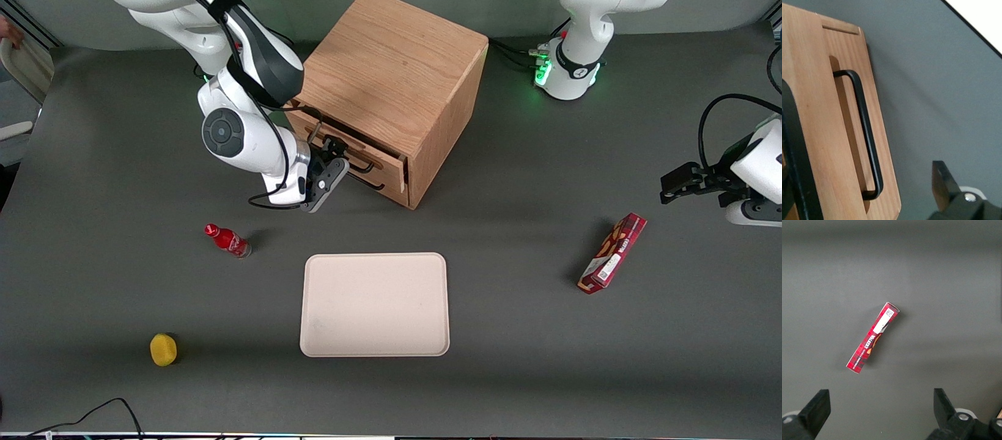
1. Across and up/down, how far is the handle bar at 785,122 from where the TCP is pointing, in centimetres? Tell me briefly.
Move 4.2 cm left and 3.8 cm up to align with the handle bar at 785,122.
